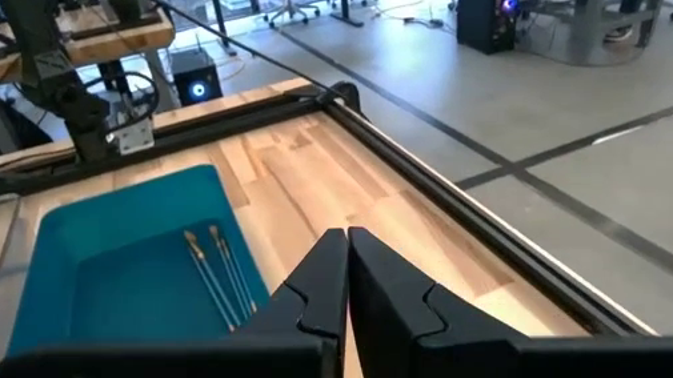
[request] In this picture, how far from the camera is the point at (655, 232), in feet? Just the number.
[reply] 5.5
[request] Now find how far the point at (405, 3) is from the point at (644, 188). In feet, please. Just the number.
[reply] 11.7
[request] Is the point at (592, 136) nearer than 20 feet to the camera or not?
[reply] yes
